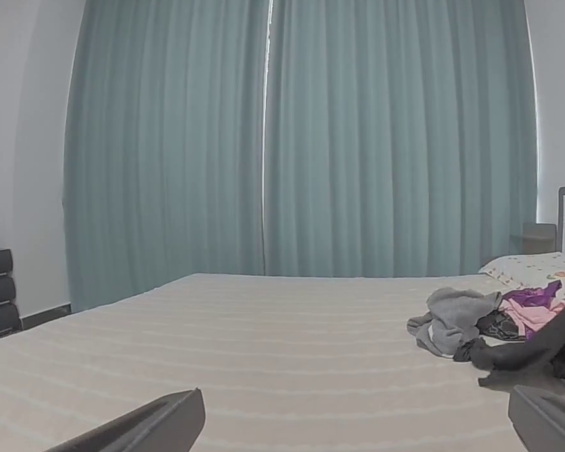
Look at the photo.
Compare the depth of point (396, 155) and point (540, 266). Which is farther?
Answer:
point (396, 155)
Compare the depth of point (127, 218) and point (380, 163). Which is farther?
Answer:
point (127, 218)
Compare the depth of point (111, 259) and point (410, 243). Which is farther?
Answer:
point (111, 259)
How far is point (396, 155) located from point (551, 45)? (Unit: m)
Answer:
1.14
Does point (551, 45) sit beyond the 2.7m mark from the camera? Yes or no?
Answer:
No.
what's the real distance point (540, 266) to point (127, 218)
(Unit: m)
Answer:
2.46
